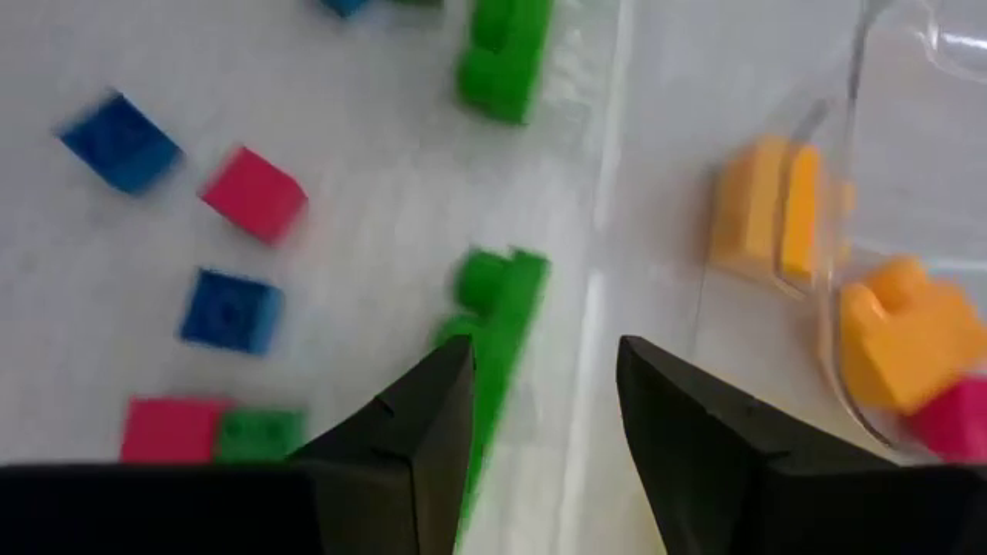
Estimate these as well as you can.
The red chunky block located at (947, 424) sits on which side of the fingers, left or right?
right

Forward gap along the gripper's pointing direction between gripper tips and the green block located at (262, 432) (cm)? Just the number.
7.6

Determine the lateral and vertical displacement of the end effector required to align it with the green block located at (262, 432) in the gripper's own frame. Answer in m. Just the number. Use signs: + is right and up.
-0.108, -0.078

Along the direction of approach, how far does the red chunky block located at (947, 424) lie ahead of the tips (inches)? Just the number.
4.2

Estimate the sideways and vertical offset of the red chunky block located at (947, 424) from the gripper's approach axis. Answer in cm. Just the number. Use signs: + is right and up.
21.2, -9.7

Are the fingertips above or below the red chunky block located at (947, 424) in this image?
above

